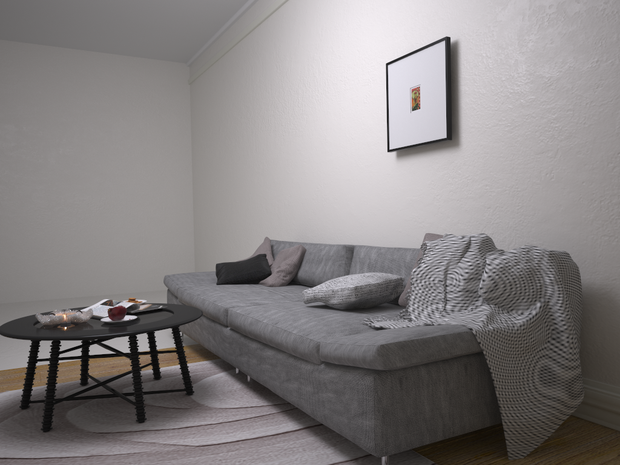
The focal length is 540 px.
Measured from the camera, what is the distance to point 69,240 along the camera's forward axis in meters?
6.93

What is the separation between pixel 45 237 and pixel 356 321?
5789 millimetres

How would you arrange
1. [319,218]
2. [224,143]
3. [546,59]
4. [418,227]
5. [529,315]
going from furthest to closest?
[224,143] → [319,218] → [418,227] → [546,59] → [529,315]

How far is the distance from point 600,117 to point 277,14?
3584 mm

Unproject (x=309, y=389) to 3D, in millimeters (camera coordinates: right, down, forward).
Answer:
(-88, 635, 2177)

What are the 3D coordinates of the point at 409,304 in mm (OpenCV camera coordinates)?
(355, 326, 2439)

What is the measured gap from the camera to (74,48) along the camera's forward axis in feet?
22.6

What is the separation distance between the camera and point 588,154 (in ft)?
7.66

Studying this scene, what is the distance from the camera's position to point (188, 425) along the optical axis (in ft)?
7.78

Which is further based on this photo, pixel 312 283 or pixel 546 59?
pixel 312 283

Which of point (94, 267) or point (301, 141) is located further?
point (94, 267)

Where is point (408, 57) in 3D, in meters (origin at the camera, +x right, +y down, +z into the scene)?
(0.47, -1.08, 3.29)

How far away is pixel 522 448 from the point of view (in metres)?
2.00

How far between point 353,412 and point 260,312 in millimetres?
1027

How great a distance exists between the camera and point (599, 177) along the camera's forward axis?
90.4 inches

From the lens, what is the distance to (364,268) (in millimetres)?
3249

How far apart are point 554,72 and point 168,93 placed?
20.3ft

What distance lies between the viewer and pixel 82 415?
8.30 ft

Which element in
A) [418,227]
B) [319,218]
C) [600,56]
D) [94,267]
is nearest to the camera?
[600,56]

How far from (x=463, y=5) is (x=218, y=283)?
7.92 ft

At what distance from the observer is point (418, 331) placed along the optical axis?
6.21 ft

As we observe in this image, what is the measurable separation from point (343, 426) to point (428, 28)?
2367 mm

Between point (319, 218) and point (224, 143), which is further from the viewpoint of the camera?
point (224, 143)
